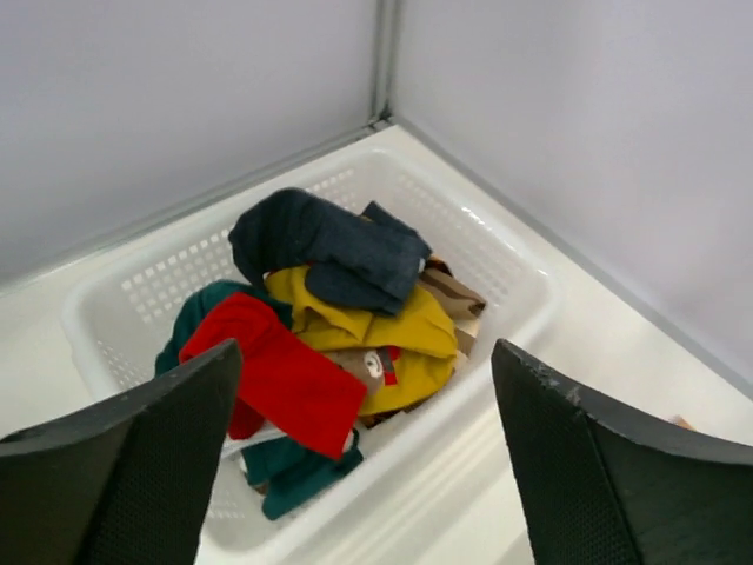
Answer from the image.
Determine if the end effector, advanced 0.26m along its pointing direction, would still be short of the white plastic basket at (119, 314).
No.
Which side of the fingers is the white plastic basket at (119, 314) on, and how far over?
21.3cm to the left to line up with the white plastic basket at (119, 314).
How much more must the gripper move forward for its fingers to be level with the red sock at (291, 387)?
7.0cm or so.
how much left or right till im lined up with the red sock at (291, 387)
I'd say 5.5cm to the left.
